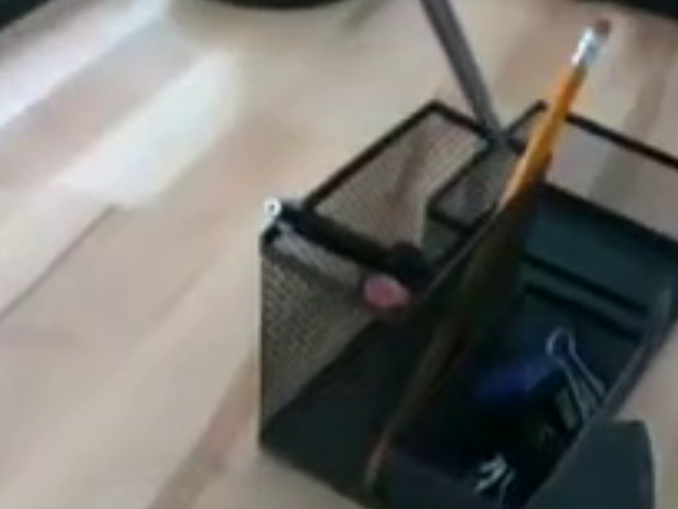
> Can you see the organizer? Write 1 for yes and 0 for no.
1
> distance camera the spot at (639, 242)
In inches, please. Just the number.
19.2
> If I drew a straight line from the spot at (243, 259) to the spot at (216, 150), how long would it be? In inches, please. Just the number.
3.1
